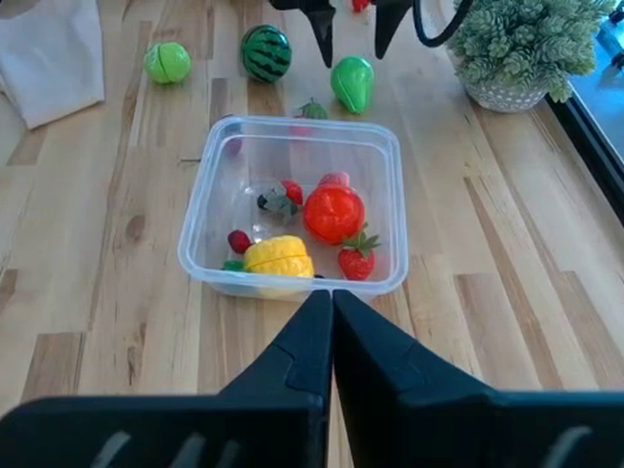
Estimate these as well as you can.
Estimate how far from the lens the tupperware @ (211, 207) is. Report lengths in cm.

36.1

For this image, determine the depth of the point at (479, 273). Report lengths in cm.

38.3

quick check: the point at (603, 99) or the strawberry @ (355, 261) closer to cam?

strawberry @ (355, 261)

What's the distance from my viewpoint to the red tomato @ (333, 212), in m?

0.365

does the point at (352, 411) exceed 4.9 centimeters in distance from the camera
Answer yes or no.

yes

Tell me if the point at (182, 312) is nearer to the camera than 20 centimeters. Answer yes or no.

no

